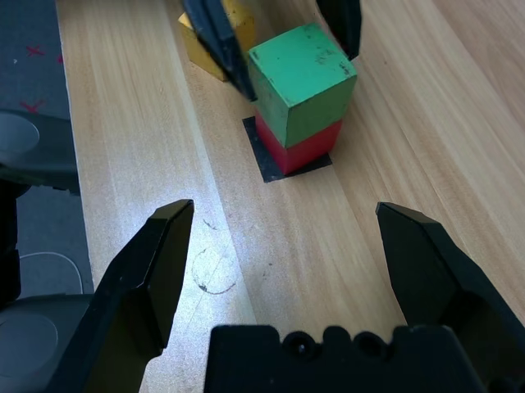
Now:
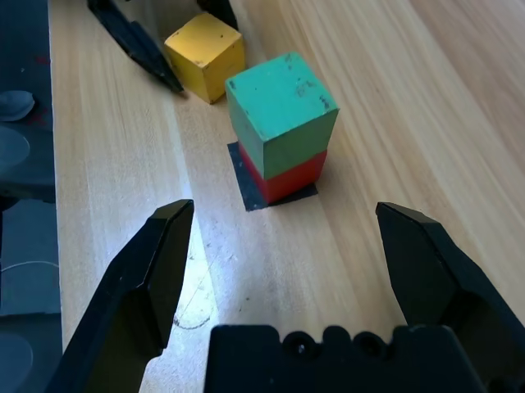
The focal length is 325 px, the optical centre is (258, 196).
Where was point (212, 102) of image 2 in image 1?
[224, 80]
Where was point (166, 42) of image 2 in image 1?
[180, 20]
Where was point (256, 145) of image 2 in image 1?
[279, 112]
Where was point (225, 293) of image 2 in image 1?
[248, 260]
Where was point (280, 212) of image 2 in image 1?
[297, 182]
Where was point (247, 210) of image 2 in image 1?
[265, 181]
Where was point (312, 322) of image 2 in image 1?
[333, 283]
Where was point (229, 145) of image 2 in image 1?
[244, 120]
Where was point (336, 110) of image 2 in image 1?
[356, 76]
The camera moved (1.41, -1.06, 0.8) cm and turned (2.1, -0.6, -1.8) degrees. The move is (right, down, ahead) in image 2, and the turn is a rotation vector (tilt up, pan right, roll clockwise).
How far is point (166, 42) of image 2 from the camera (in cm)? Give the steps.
Match in image 1: (180, 20)
Lens distortion: small
Without the rotation = (180, 20) rotated by (-2.1, 0.6, 1.8) degrees = (190, 33)
Parallax in x = 190 − 166 = 24 px
Pixels from centre = 190 − 258 = -68 px
Depth = (focal length × move right − pixels from centre × move ahead) ÷ parallax = (325 × 1.41 − (-68) × 0.8) ÷ 24 = (458.25 − (-54.4)) ÷ 24 = 512.65 ÷ 24 = 21.4 cm
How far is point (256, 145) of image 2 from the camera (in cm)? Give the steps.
Match in image 1: (279, 112)
Lens distortion: small
Without the rotation = (279, 112) rotated by (-2.1, 0.6, 1.8) degrees = (285, 125)
Parallax in x = 285 − 256 = 29 px
Pixels from centre = 285 − 258 = 27 px
Depth = (focal length × move right − pixels from centre × move ahead) ÷ parallax = (325 × 1.41 − 27 × 0.8) ÷ 29 = (458.25 − 21.6) ÷ 29 = 436.65 ÷ 29 = 15.1 cm
